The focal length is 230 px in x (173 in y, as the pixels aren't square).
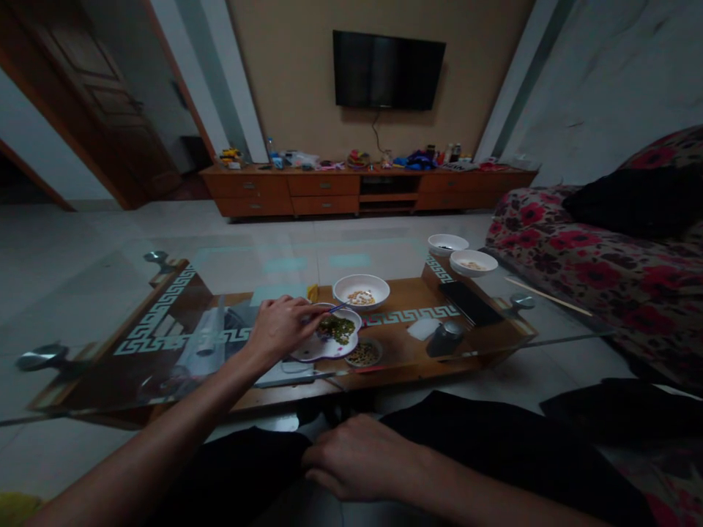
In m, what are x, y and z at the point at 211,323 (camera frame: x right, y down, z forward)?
(-0.485, 0.280, 0.839)

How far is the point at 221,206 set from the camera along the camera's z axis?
169.9 centimetres

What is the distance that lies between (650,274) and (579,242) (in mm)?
241

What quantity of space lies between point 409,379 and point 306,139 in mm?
2173

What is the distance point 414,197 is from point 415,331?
154.7cm

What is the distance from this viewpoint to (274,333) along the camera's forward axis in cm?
32.9

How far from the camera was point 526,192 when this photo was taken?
3.544 ft

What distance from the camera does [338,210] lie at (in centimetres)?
190.5

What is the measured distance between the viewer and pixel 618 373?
2.512ft

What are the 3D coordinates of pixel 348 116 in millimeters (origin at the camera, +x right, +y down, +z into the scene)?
(-16, -1491, 1754)

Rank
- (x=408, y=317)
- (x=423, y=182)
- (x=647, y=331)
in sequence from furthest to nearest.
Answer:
(x=423, y=182) > (x=647, y=331) > (x=408, y=317)

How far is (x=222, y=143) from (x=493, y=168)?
2.152 metres

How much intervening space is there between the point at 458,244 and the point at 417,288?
0.378 metres

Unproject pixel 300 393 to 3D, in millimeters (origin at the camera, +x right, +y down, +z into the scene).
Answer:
(-137, 472, 634)

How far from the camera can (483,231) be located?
7.376 feet

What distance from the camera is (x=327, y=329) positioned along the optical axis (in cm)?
44.2

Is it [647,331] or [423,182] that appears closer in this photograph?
[647,331]

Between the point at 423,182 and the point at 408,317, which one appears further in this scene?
the point at 423,182

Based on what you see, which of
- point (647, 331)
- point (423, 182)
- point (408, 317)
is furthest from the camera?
point (423, 182)

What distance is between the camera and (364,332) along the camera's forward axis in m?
0.776

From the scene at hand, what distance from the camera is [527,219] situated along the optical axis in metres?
1.054

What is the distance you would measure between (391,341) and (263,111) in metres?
2.167
